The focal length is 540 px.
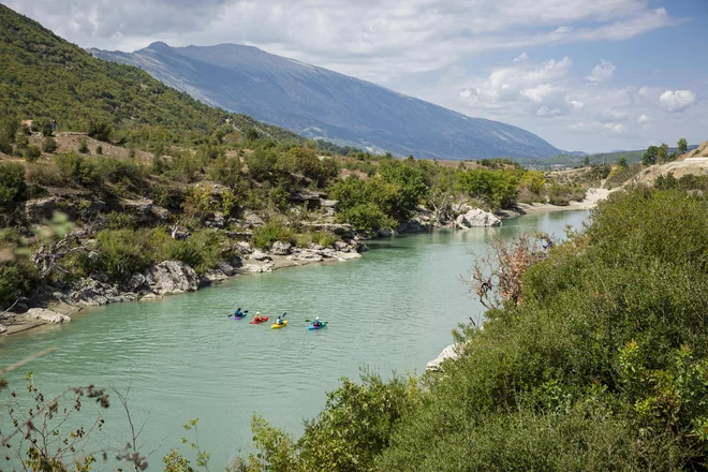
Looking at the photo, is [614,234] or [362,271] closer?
[614,234]

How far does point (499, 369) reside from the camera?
1088 centimetres

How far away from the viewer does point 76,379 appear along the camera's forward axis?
66.0 ft

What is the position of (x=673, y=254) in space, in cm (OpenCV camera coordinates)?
(914, 54, 1546)

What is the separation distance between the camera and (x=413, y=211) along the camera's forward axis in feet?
234

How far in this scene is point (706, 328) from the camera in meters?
10.6

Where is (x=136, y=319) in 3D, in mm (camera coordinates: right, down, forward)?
(-11357, 4346, 28234)

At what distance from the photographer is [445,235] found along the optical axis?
6525cm

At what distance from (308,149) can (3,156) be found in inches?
1330

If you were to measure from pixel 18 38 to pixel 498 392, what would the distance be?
89.9 m

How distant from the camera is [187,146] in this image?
63594 millimetres

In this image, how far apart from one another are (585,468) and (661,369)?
3.62 metres

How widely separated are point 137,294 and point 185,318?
19.3 ft

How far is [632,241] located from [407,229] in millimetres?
53032

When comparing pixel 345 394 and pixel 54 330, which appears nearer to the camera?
pixel 345 394

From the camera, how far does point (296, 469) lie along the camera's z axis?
1038 centimetres

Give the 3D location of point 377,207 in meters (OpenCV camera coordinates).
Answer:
(2.51, -3.09, 58.75)

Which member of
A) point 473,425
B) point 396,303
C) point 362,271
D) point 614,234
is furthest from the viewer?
point 362,271

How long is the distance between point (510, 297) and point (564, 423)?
44.1 feet

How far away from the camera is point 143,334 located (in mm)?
25672

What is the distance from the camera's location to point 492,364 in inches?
434

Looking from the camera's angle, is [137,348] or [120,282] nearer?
[137,348]

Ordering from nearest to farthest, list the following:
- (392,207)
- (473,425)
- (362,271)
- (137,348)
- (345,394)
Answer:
(473,425) < (345,394) < (137,348) < (362,271) < (392,207)
